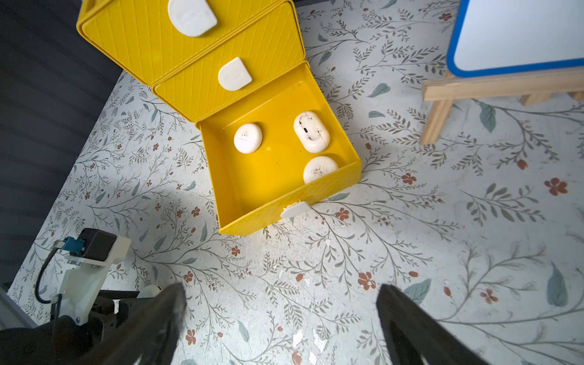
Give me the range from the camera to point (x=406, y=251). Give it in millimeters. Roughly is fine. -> approximately 236 millimetres
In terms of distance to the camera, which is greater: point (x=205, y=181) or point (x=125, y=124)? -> point (x=125, y=124)
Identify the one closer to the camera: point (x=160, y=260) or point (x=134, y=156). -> point (x=160, y=260)
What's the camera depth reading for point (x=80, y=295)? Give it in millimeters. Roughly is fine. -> approximately 233 millimetres
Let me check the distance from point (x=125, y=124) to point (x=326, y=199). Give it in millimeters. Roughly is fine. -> approximately 552 millimetres
